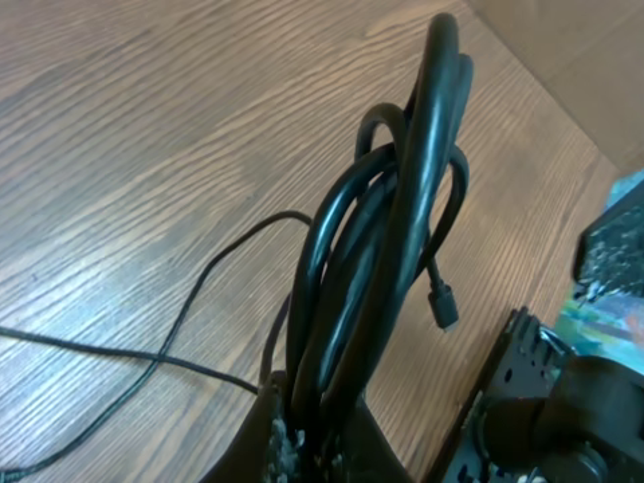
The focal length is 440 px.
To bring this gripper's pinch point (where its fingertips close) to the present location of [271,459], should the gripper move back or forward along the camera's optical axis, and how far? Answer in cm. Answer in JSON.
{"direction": "back", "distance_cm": 3.4}

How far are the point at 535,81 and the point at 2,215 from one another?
29.52 inches

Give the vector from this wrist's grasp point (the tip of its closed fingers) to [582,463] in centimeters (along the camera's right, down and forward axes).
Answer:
(16.8, 10.8, 18.1)

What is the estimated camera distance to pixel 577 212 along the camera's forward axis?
0.632 meters

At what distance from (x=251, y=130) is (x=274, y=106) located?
0.045 metres

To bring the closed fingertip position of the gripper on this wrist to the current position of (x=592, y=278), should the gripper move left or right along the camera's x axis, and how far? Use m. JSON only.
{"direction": "right", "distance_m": 0.070}

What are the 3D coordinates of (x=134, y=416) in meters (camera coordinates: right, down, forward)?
(-0.134, 0.126, 0.310)

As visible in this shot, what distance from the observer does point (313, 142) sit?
46.9cm

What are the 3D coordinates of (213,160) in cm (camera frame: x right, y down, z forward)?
(-10.2, -7.6, 41.1)

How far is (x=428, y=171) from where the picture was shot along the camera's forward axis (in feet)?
0.235

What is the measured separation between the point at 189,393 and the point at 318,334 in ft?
0.940

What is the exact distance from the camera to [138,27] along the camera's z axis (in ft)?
1.403

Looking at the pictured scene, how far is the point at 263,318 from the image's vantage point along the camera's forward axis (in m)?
0.377

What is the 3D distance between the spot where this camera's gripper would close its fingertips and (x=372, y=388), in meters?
0.322

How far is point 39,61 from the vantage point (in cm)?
37.2

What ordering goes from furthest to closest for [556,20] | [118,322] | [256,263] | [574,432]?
[556,20] → [256,263] → [118,322] → [574,432]

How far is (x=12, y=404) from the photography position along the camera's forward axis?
0.929ft

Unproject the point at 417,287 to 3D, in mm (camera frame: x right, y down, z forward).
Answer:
(100, 49, 458)

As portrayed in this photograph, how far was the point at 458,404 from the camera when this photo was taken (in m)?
0.429

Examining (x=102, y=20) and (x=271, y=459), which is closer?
(x=271, y=459)

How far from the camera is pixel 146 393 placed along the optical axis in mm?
319

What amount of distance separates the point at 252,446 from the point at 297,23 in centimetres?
54.7

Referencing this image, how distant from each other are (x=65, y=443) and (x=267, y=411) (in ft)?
0.949

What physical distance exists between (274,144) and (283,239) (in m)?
0.104

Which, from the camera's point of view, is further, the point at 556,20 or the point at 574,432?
the point at 556,20

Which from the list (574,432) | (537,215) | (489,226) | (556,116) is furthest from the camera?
(556,116)

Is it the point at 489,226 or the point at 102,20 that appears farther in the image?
the point at 489,226
